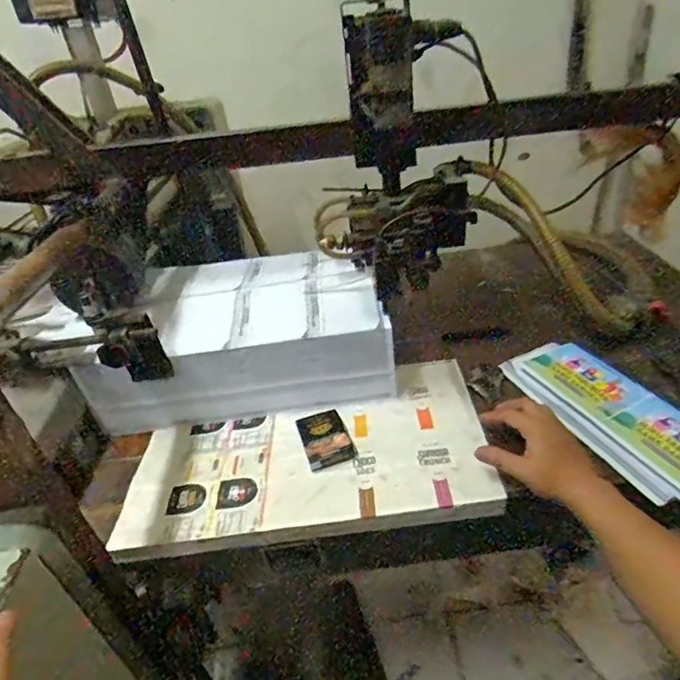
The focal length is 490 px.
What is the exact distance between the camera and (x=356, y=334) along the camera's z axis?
69.7 cm

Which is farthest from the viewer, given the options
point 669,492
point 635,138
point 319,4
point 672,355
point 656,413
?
point 319,4

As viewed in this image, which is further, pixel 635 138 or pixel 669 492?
pixel 635 138

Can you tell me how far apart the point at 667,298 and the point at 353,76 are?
0.664 metres

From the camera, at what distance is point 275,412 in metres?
0.762

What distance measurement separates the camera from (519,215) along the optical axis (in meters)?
0.797

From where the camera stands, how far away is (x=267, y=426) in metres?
0.728

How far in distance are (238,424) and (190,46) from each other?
1252 mm

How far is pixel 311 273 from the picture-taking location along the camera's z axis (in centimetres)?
81.4

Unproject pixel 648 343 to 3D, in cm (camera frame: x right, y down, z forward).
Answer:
(46.7, 0.6, 72.0)

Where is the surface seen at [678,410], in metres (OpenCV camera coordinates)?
(0.444, 0.093, 0.618)

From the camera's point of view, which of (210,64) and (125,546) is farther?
(210,64)

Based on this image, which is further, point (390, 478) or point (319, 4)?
point (319, 4)

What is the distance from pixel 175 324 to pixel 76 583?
383 mm

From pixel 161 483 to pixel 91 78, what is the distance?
766 millimetres

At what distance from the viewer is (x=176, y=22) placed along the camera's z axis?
1453mm

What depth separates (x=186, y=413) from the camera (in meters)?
0.746

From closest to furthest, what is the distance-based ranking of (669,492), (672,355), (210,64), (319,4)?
1. (669,492)
2. (672,355)
3. (319,4)
4. (210,64)

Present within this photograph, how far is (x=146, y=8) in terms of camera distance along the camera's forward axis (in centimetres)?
144.5

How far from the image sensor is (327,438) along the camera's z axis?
667 mm

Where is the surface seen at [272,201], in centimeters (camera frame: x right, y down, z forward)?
(-20.6, -41.8, 155.5)

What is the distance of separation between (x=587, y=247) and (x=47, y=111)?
3.194ft

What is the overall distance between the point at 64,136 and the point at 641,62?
133.4cm
